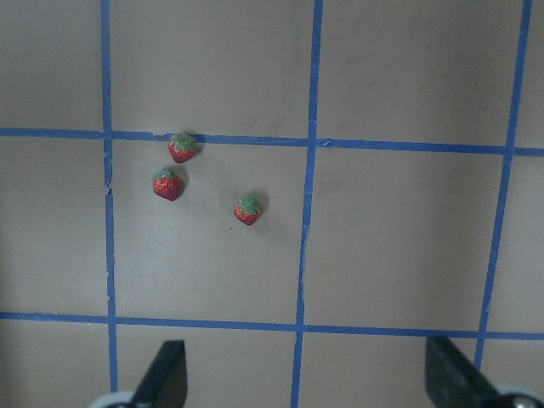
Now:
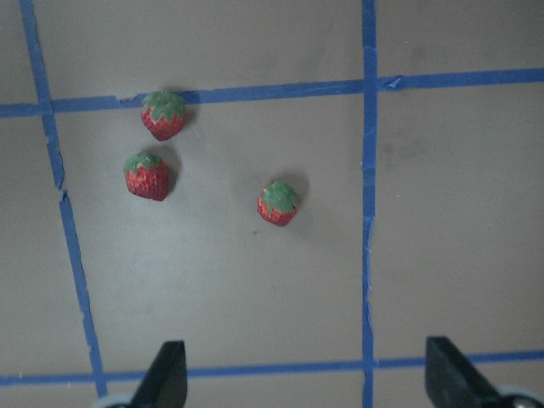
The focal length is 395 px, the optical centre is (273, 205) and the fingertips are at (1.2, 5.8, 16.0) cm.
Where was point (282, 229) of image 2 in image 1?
[249, 227]
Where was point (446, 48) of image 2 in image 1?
[359, 125]
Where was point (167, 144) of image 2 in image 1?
[181, 165]
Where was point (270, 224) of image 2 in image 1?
[241, 223]
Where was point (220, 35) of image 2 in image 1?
[222, 104]
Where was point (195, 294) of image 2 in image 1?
[187, 266]
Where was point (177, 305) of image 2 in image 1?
[173, 273]
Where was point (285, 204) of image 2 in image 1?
[251, 209]
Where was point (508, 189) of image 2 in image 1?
[396, 216]
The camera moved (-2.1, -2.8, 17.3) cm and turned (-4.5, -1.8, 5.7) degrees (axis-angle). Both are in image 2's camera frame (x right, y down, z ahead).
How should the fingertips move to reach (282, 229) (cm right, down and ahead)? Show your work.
In image 1: (249, 227)
Lens distortion: small
Corrected for the turn = (249, 227) rotated by (4.5, 1.8, -5.7) degrees = (262, 198)
Shift in y = 198 - 229 = -31 px
Pixels from centre = 198 - 205 = -7 px
Depth = (focal length * move down - pixels from centre * move ahead) / shift = (395 * (-2.8) - (-7) * 17.3) / (-31) = (-1106 - (-121.1)) / (-31) = -984.9 / (-31) = 31.8 cm
Right of the camera = (x - centre x) * depth / focal length = (282 - 273) * 31.8 / 395 = 0.7 cm
Down from the camera = (y - centre y) * depth / focal length = (229 - 205) * 31.8 / 395 = 1.9 cm
Offset = (right, down, depth) - fingertips = (0.7, 1.9, 31.8) - (1.2, 5.8, 16.0) = (-0.5, -3.9, 15.8) cm
Between the fingers? no
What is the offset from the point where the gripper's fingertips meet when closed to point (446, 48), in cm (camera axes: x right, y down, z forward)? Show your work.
In image 1: (359, 125)
Lens distortion: small
Corrected for the turn = (359, 125) rotated by (4.5, 1.8, -5.7) degrees = (364, 82)
Shift in x = 364 - 446 = -82 px
Pixels from centre = 364 - 273 = 91 px
Depth = (focal length * move right - pixels from centre * move ahead) / shift = (395 * (-2.1) - 91 * 17.3) / (-82) = (-829.5 - 1574.3) / (-82) = -2403.8 / (-82) = 29.3 cm
Right of the camera = (x - centre x) * depth / focal length = (446 - 273) * 29.3 / 395 = 12.8 cm
Down from the camera = (y - centre y) * depth / focal length = (48 - 205) * 29.3 / 395 = -11.6 cm
Offset = (right, down, depth) - fingertips = (12.8, -11.6, 29.3) - (1.2, 5.8, 16.0) = (11.6, -17.4, 13.3) cm
Between the fingers? no
